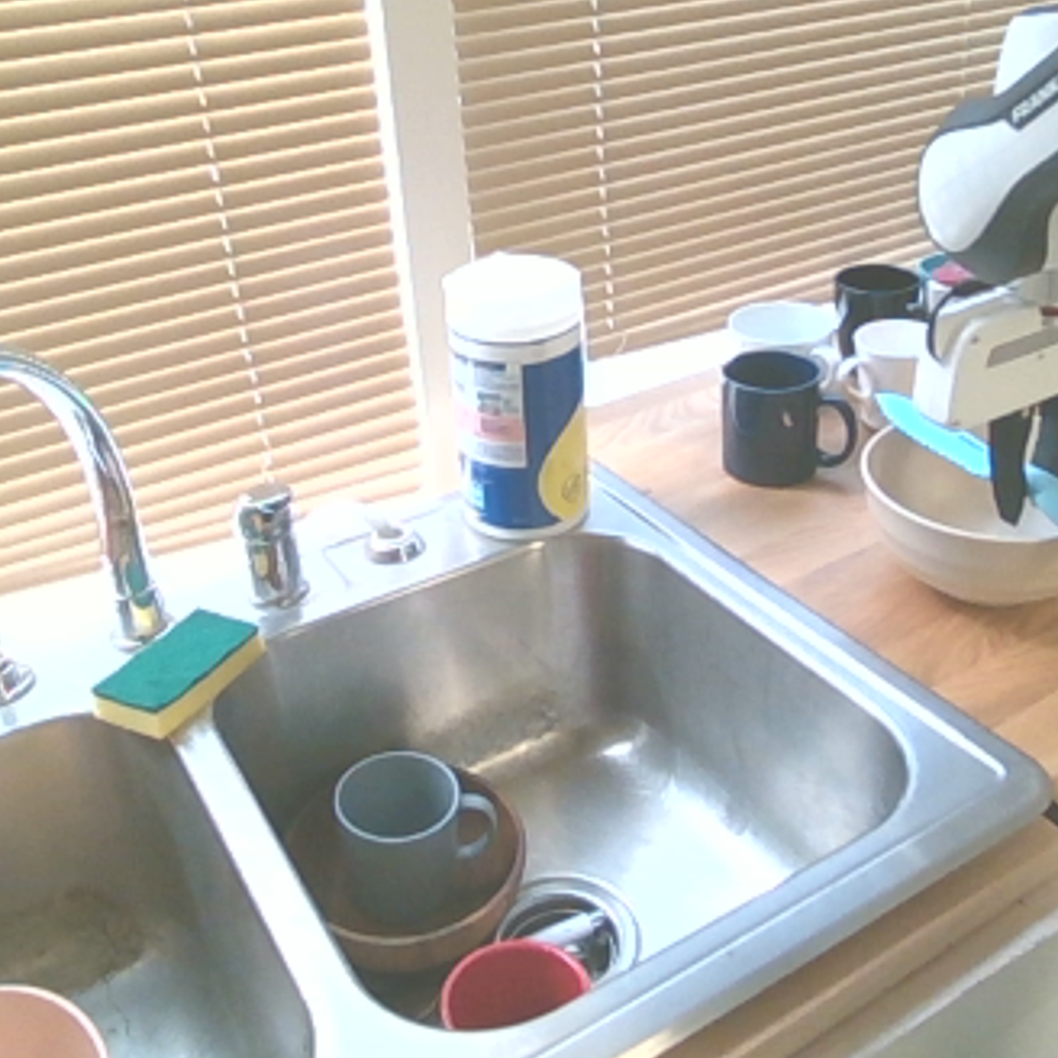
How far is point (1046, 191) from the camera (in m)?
0.62
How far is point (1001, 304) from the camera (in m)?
0.80
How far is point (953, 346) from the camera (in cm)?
78.4
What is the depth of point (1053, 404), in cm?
86.4
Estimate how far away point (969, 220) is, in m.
0.66
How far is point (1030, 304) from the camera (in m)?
0.80
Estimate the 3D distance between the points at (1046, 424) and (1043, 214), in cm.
27.8
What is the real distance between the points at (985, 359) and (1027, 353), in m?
0.03
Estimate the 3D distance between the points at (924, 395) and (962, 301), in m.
0.06
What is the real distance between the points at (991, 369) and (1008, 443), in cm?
7.8
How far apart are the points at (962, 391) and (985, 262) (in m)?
0.15
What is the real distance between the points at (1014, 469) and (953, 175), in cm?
27.8
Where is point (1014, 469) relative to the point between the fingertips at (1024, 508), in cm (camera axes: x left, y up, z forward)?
2.0, 3.0, -3.6
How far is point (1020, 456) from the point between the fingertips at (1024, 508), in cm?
5.9
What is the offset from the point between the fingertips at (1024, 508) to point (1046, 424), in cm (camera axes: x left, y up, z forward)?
-0.6, 6.0, -2.5
